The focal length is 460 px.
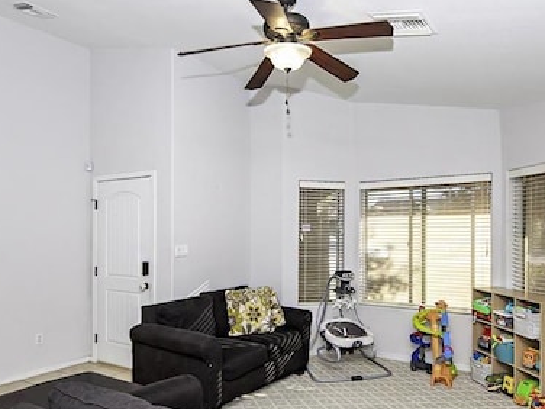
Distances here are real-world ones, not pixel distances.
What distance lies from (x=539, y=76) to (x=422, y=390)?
9.64ft

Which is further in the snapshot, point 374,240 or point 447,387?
point 374,240

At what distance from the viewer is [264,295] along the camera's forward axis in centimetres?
482

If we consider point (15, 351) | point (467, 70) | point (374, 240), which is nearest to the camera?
point (467, 70)

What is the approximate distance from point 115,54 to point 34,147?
49.4 inches

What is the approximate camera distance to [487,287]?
4.47 metres

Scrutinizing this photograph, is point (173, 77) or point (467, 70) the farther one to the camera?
point (173, 77)

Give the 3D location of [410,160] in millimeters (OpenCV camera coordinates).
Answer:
(1611, -506, 5237)

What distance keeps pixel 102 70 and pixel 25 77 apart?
0.73 metres

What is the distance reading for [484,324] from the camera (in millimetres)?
4324

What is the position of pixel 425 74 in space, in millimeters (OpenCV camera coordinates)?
(1361, -1139, 4051)

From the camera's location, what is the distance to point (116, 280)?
16.6ft

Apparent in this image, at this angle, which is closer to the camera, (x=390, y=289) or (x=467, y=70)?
(x=467, y=70)

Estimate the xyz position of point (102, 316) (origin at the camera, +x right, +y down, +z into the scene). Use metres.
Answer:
(-1.83, 1.24, 5.17)

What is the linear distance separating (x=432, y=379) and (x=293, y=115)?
3.32 metres

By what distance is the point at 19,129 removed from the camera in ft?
15.8

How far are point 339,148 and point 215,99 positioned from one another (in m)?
1.55

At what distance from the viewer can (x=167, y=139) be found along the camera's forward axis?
474 centimetres

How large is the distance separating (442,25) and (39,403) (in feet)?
10.6

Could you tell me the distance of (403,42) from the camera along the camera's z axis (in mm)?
3478

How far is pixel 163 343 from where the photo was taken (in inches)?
147

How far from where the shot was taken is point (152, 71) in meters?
4.87

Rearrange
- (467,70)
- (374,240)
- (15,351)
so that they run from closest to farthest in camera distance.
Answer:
(467,70) → (15,351) → (374,240)
